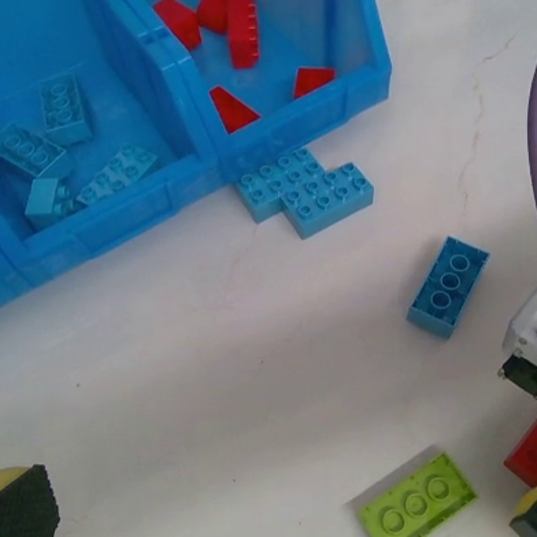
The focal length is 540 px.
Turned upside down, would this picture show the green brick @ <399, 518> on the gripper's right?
no
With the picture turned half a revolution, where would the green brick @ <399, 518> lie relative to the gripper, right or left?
left
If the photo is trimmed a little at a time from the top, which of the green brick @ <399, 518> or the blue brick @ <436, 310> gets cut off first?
the blue brick
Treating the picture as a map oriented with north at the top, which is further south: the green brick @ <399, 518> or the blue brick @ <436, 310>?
the green brick
